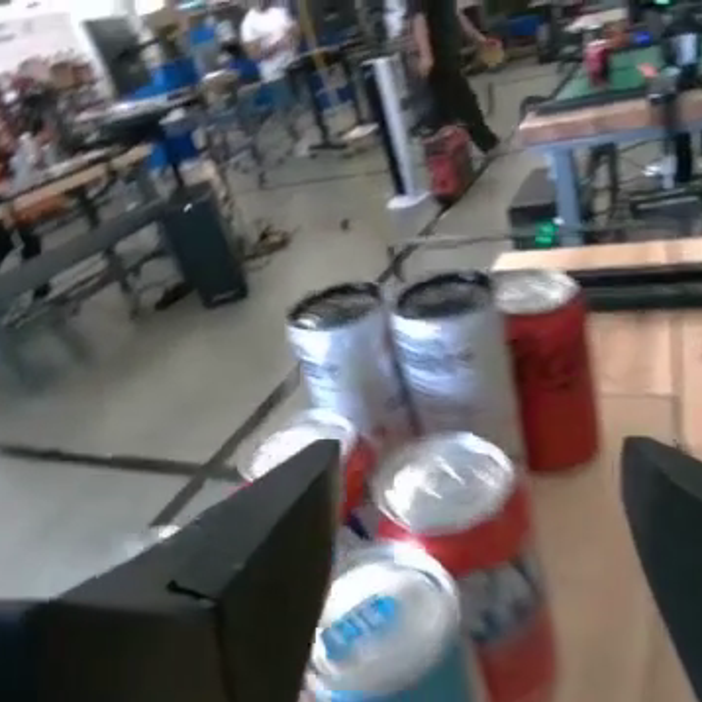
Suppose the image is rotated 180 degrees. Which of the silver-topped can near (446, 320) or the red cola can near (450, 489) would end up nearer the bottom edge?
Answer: the silver-topped can
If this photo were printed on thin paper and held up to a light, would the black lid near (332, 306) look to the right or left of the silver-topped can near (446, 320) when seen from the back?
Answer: right
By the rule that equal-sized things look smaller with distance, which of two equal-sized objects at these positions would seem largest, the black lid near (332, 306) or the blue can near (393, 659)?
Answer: the blue can
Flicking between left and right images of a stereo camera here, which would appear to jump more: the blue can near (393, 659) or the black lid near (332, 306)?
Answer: the blue can
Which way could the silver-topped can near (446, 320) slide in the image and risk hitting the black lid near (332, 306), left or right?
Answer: left
